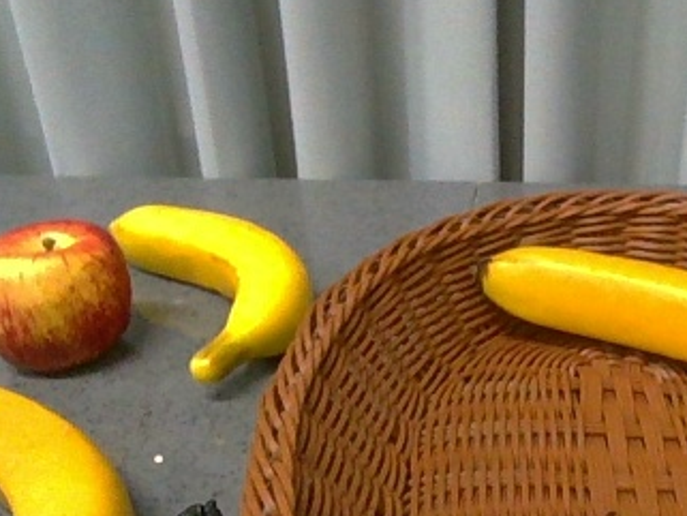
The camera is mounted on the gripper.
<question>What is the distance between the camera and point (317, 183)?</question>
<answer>roughly 26.4 in</answer>
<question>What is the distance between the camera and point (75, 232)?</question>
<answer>roughly 17.3 in</answer>
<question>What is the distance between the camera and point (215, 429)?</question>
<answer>roughly 15.2 in</answer>
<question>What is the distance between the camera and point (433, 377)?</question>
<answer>roughly 15.0 in</answer>
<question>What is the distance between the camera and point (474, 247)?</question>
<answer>roughly 16.1 in</answer>
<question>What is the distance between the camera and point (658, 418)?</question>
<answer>roughly 13.6 in</answer>
